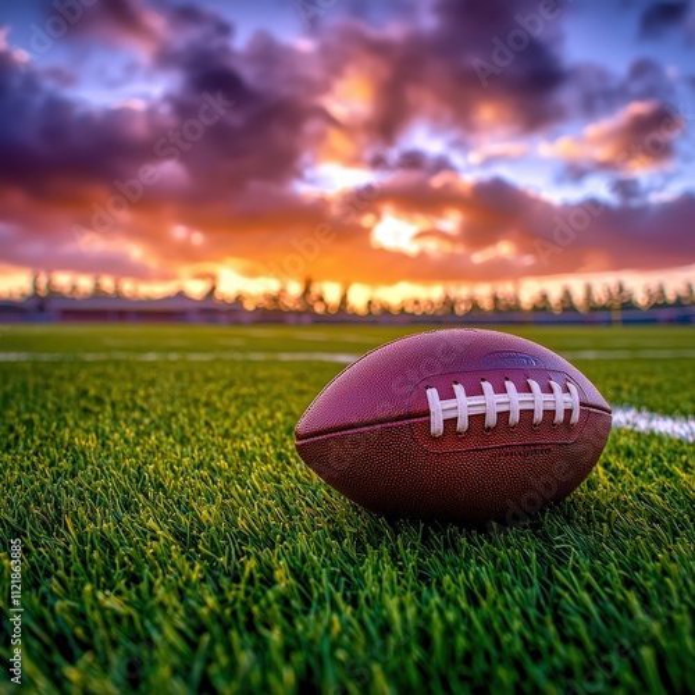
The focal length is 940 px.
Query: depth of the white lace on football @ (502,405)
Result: 75.8 centimetres
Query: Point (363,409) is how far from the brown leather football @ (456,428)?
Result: 8.5 centimetres
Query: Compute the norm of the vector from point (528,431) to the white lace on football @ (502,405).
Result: 3.6 centimetres
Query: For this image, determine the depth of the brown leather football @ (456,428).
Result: 75.6 centimetres
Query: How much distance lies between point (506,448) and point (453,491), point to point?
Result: 5.6 centimetres
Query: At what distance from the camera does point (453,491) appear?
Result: 76.2 centimetres
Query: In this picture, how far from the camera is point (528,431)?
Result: 77.3 centimetres
